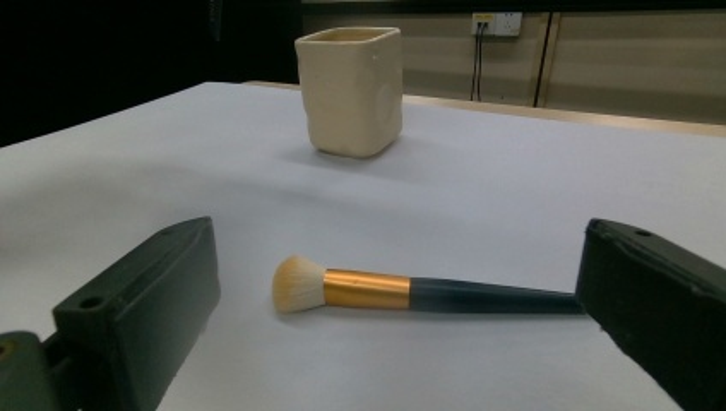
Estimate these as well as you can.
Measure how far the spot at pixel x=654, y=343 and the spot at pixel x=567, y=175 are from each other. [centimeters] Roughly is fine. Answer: approx. 27 centimeters
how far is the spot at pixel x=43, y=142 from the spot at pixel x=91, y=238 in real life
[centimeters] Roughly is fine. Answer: approx. 30 centimeters
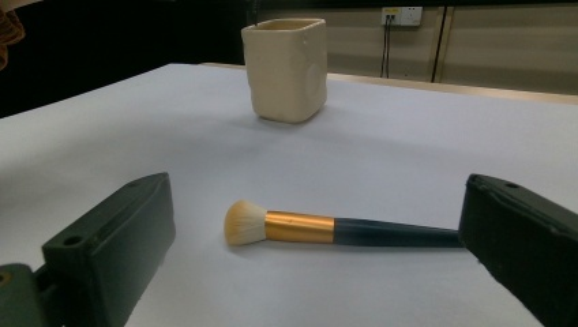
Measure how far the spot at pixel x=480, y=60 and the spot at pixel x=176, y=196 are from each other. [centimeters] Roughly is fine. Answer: approx. 147 centimeters
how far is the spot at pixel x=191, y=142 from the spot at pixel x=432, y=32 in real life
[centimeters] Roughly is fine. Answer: approx. 134 centimeters
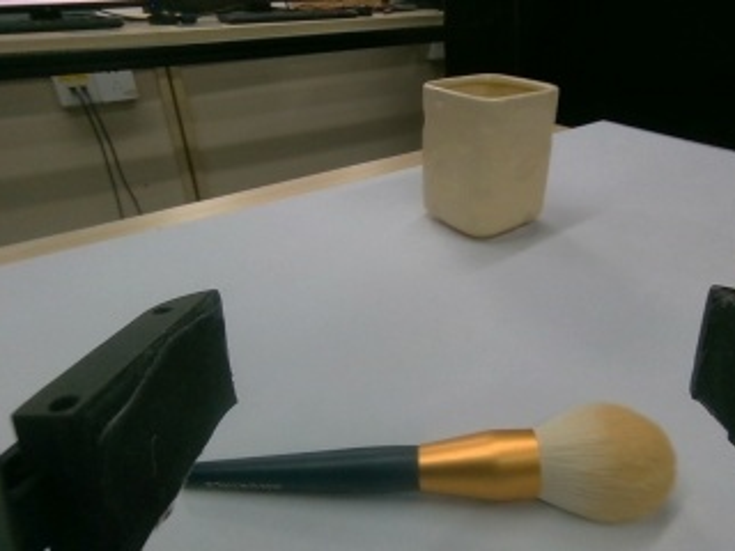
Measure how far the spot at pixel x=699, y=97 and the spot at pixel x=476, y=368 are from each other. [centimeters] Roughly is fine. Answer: approx. 90 centimeters
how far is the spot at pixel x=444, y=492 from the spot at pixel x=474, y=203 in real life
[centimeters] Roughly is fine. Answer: approx. 23 centimeters
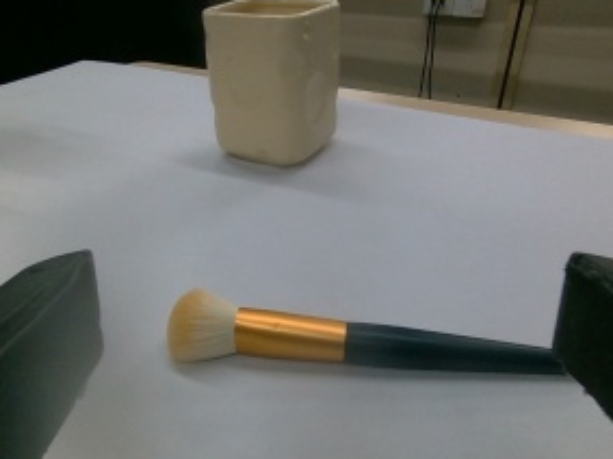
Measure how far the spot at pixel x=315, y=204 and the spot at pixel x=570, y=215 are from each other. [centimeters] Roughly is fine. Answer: approx. 16 centimeters
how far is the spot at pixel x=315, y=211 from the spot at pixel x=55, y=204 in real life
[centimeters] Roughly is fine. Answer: approx. 18 centimeters
